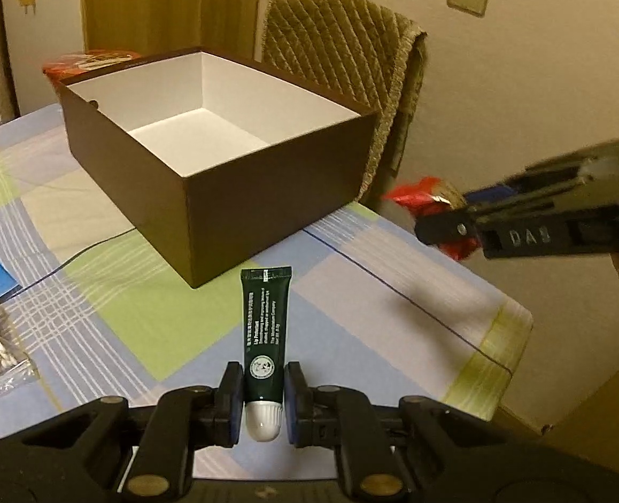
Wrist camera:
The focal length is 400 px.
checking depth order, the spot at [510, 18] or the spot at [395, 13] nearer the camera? spot at [510, 18]
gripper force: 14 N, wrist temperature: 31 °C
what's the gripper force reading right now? 14 N
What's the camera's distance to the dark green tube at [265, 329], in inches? 5.5
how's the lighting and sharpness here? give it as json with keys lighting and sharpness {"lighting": "warm and a bit dim, indoors", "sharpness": "fairly clear overall, with some blur around the gripper on the right"}
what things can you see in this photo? there's an open brown box, a small tube with a white cap, black gripper jaws, a red packet, a chair with a quilted cover and a checked tablecloth.
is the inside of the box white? yes, it's white
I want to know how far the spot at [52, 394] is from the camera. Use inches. 9.4
